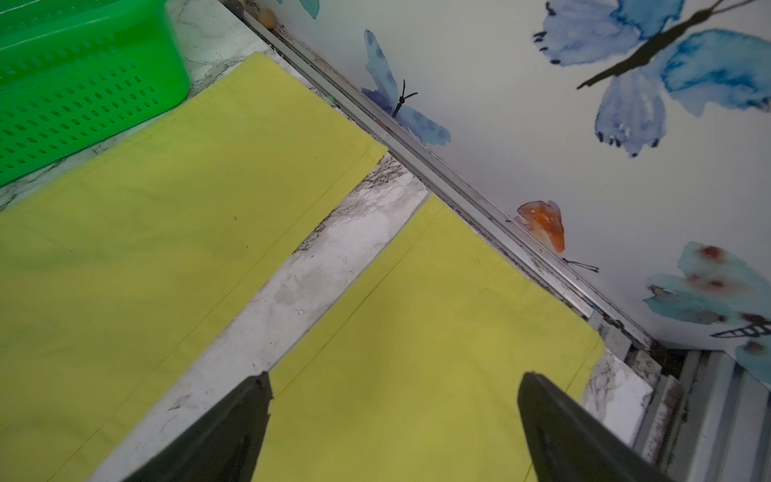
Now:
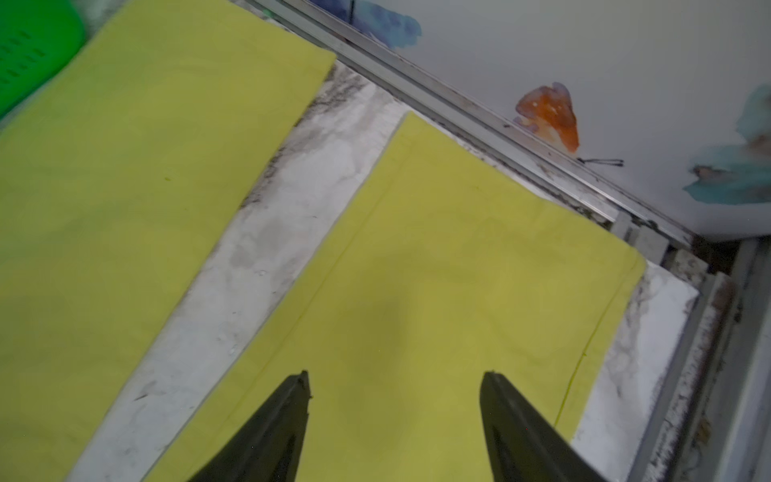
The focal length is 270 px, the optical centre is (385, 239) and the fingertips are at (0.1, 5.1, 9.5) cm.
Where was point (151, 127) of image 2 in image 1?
[230, 174]
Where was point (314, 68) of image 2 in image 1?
[369, 155]
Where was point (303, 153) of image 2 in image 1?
[348, 217]
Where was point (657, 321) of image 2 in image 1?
[621, 409]
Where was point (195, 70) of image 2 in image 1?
[273, 135]
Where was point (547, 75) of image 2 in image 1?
[547, 191]
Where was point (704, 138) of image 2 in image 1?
[657, 266]
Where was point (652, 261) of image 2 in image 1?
[618, 356]
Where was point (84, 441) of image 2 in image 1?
[115, 442]
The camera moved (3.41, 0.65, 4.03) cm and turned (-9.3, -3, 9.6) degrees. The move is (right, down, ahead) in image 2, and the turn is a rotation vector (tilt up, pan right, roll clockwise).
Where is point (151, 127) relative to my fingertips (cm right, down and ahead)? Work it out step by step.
In image 1: (230, 174)
Lens distortion: small
With the camera's turn undone = (230, 174) rotated by (9.3, 3, -9.6) degrees = (229, 155)
Parallax in x = 229 - 151 = 78 px
Pixels from centre = 229 - 385 = -156 px
Depth = (focal length * move right - pixels from centre * move ahead) / parallax = (270 * 3.41 - (-156) * 4.03) / 78 = (920.7 - (-628.68)) / 78 = 1549.38 / 78 = 19.9 cm
Right of the camera ≈ -17.3 cm
Down from the camera ≈ -7.7 cm
From the fingertips = (right, down, depth) - fingertips = (-17.3, -7.7, 19.9) - (0.1, 5.1, 9.5) = (-17.4, -12.8, 10.4) cm
Between the fingers? no
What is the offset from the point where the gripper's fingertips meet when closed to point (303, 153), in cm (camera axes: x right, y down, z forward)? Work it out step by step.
In image 1: (348, 217)
Lens distortion: small
With the camera's turn undone = (348, 217) rotated by (9.3, 3, -9.6) degrees = (355, 178)
Parallax in x = 355 - 303 = 52 px
Pixels from centre = 355 - 385 = -30 px
Depth = (focal length * move right - pixels from centre * move ahead) / parallax = (270 * 3.41 - (-30) * 4.03) / 52 = (920.7 - (-120.9)) / 52 = 1041.6 / 52 = 20.0 cm
Right of the camera ≈ -6.1 cm
Down from the camera ≈ -6.0 cm
From the fingertips = (right, down, depth) - fingertips = (-6.1, -6.0, 20.0) - (0.1, 5.1, 9.5) = (-6.2, -11.1, 10.5) cm
Between the fingers? no
